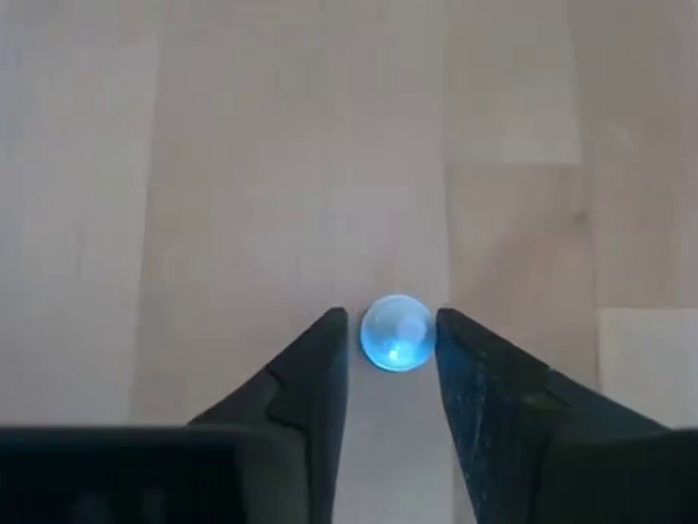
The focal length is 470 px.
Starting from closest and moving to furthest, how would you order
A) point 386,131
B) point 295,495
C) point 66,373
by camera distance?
point 295,495 < point 66,373 < point 386,131

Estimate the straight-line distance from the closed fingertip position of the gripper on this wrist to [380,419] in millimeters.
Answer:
38

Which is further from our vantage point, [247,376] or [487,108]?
[487,108]

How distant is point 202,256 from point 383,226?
0.055 meters

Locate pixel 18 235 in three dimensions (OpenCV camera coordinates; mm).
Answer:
(-96, -8, 136)

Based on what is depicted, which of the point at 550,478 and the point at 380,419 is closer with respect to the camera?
the point at 550,478

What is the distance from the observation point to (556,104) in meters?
0.160

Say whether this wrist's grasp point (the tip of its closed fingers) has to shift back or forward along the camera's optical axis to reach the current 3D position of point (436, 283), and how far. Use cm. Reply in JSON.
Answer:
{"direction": "forward", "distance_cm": 3.5}

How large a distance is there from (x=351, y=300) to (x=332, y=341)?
0.053 metres

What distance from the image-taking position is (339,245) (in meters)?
0.144

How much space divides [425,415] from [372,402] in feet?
0.052

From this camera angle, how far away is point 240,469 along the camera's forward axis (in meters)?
0.035

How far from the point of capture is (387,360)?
127mm

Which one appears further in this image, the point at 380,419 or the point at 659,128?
the point at 659,128

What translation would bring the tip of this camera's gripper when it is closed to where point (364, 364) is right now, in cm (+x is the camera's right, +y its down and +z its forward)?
(-0.6, 1.1, 2.8)

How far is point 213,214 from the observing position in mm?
142

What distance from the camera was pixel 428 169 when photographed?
151 millimetres

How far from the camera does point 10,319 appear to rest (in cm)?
13.1

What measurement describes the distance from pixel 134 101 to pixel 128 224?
0.131ft

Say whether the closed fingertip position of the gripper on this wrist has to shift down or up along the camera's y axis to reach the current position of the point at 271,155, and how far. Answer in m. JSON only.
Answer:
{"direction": "up", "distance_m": 0.052}

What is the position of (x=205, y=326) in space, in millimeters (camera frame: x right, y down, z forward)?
(-41, 19, 136)

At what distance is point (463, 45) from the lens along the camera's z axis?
161mm

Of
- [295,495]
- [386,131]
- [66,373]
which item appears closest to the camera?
[295,495]

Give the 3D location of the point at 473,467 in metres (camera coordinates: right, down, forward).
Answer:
(0.023, 0.038, 0.086)

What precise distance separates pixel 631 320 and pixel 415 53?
11.2 centimetres

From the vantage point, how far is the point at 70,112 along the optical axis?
0.472 feet

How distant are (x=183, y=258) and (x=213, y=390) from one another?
0.039m
